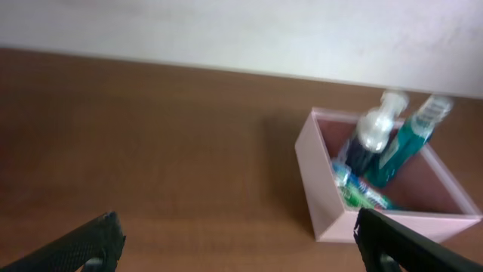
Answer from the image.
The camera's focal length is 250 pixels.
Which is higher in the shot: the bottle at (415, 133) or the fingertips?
In the shot, the bottle at (415, 133) appears higher than the fingertips.
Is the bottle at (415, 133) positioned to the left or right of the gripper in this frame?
Right, I think.
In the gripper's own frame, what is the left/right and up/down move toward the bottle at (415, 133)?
The gripper should go 25.9 centimetres right and 8.3 centimetres down.
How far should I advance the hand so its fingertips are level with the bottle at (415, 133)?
Around 25.9 centimetres to go.
